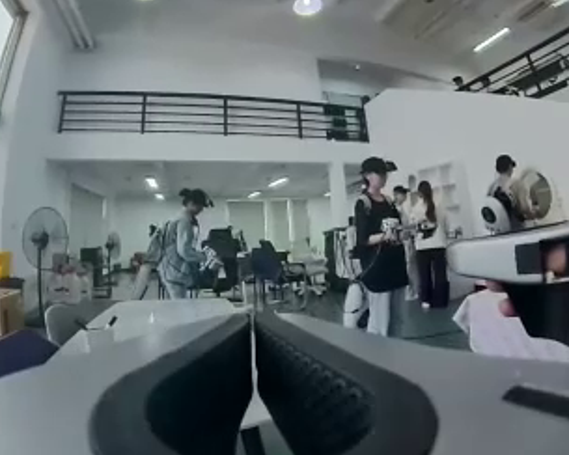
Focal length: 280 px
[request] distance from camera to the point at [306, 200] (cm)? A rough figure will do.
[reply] About 822 cm
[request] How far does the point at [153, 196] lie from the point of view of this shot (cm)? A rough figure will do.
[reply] About 717 cm
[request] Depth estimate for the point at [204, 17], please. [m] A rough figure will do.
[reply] About 4.45 m
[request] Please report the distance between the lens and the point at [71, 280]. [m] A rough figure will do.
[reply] About 3.54 m
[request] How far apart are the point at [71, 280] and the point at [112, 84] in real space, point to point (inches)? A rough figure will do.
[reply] About 135 in
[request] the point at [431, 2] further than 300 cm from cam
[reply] Yep
